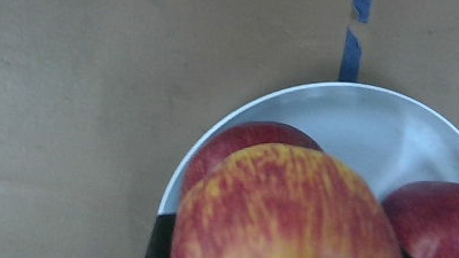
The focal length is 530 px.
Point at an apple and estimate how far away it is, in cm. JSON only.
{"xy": [284, 236], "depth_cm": 11.1}
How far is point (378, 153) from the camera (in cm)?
28.4
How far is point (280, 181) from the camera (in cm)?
12.3
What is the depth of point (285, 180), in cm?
12.3
